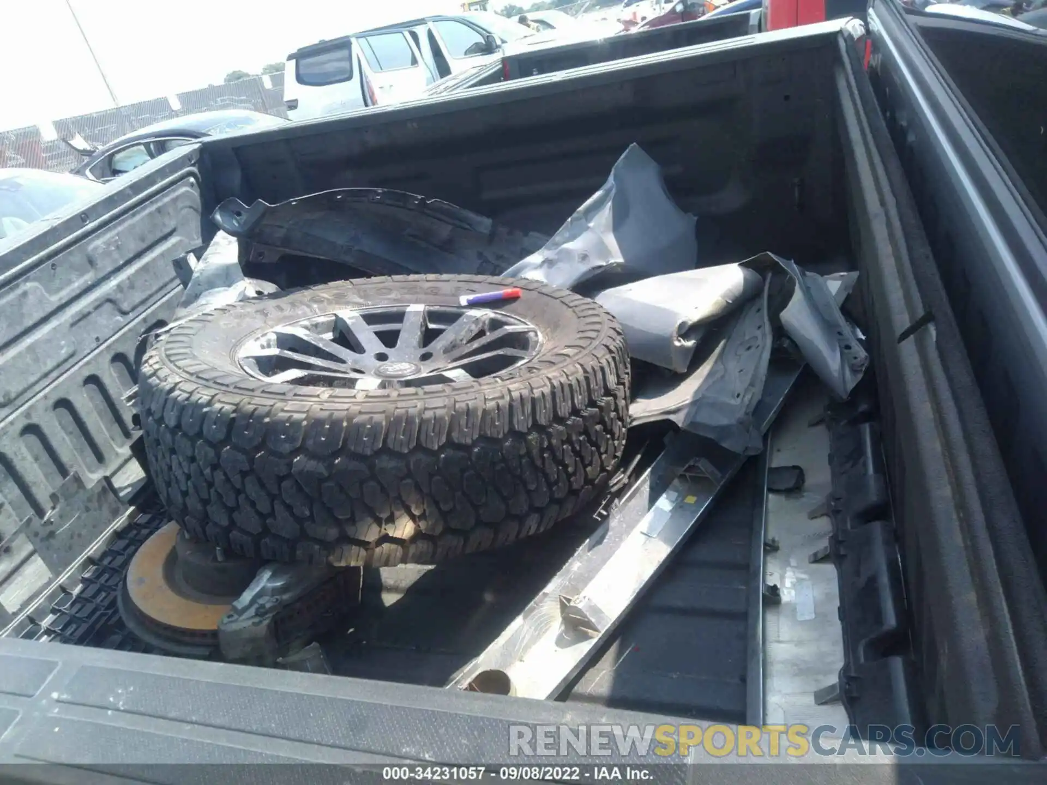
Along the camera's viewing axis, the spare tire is 6.6 feet out.
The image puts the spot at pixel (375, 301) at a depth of 8.6 feet.
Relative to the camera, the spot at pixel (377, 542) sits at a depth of 6.6 feet.
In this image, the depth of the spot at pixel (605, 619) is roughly 6.6 feet.
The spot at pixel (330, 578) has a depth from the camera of 6.8 feet.
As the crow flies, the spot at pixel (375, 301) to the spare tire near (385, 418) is 2.2 feet.
